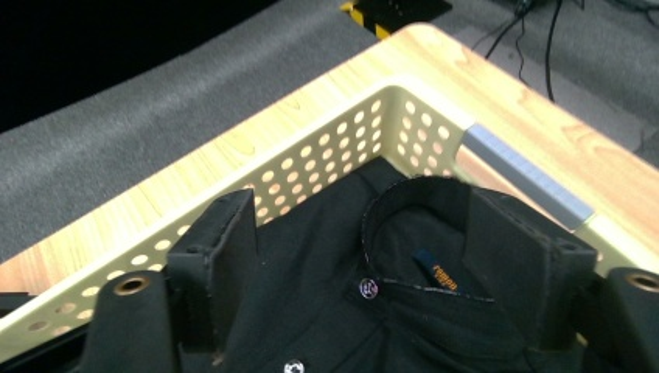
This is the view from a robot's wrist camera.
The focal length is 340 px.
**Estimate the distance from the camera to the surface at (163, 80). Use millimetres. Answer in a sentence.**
The depth is 1340 mm.

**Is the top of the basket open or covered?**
Open.

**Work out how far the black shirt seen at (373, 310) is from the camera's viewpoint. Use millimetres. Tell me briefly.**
Approximately 183 mm.

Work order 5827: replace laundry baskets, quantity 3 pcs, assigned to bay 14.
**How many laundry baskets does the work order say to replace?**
The work order says to replace 3 pcs.

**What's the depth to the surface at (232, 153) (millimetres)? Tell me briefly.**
About 317 mm.

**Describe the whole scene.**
A dark collared garment lies in a pale plastic basket with round holes, which sits on a light wood-grain surface. Black gripper fingers reach in from the lower edges of the view. Behind the table there is grey carpet with some dark cables and a yellow and black striped item.

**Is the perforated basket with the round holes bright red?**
No, it's a pale yellowish beige.

